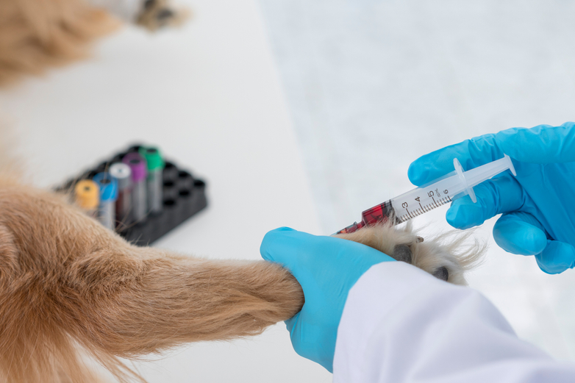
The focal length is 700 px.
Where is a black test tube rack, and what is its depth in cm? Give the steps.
Position in the image: (173, 200)
Endpoints: (56, 188), (206, 206)
Span in the image = √((206 - 56)² + (206 - 188)²) = 151 px
True span ≈ 13.5 cm
Distance from the camera = focal length × true span / span in the image = 700 × 13.5 / 151 = 62.6 cm
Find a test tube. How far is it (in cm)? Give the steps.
Position in the image: (137, 185)
Endpoints: (134, 152), (141, 220)
Span in the image = √((141 - 134)² + (220 - 152)²) = 68 px
True span ≈ 5.9 cm
Distance from the camera = focal length × true span / span in the image = 700 × 5.9 / 68 = 60.7 cm
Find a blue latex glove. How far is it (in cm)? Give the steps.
Position in the image: (318, 284)
Endpoints: (317, 237), (329, 370)
Span in the image = √((329 - 317)² + (370 - 237)²) = 134 px
True span ≈ 8.0 cm
Distance from the camera = focal length × true span / span in the image = 700 × 8.0 / 134 = 41.8 cm
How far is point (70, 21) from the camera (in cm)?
77.6
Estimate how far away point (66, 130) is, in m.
0.699
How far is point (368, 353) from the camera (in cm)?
34.5
